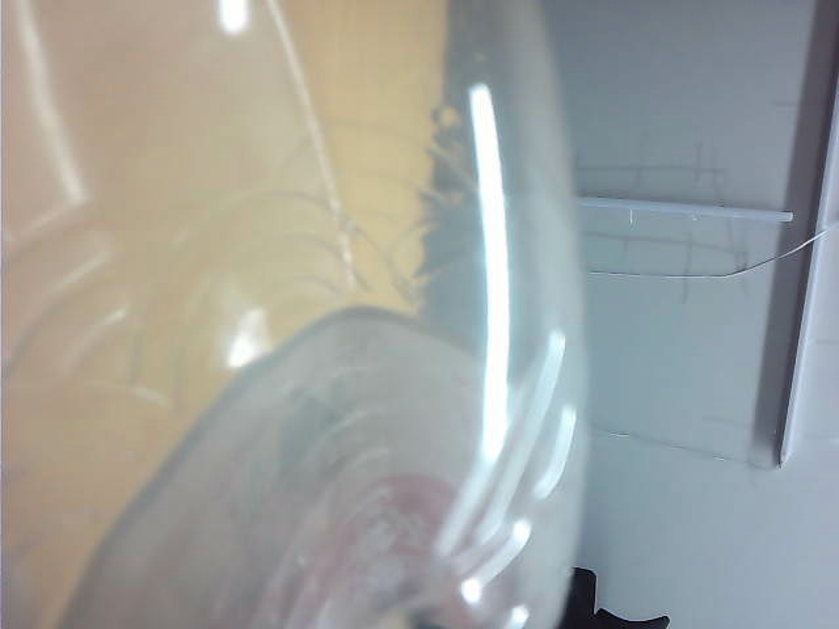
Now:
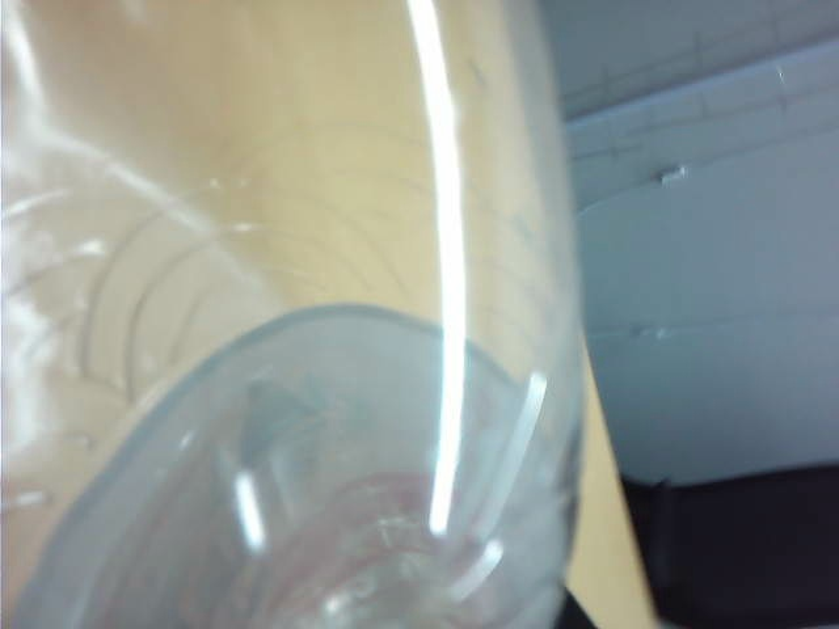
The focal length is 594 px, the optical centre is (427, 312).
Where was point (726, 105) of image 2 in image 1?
[582, 228]
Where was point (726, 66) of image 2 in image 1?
[592, 195]
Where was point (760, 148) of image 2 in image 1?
[597, 274]
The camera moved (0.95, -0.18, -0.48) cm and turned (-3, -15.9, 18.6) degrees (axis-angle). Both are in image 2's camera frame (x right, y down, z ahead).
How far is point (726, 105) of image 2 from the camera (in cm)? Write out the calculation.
Same point in image 1: (582, 228)
Lens distortion: small
Corrected for the turn = (582, 228) rotated by (3, 15.9, -18.6) degrees = (730, 105)
Parallax in x = 730 - 726 = 4 px, too small to triangulate
Depth by eye ≈ 144.1 cm
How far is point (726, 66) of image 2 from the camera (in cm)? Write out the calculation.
Same point in image 1: (592, 195)
Lens distortion: small
Corrected for the turn = (592, 195) rotated by (3, 15.9, -18.6) degrees = (730, 65)
Parallax in x = 730 - 726 = 4 px, too small to triangulate
Depth by eye ≈ 142.7 cm
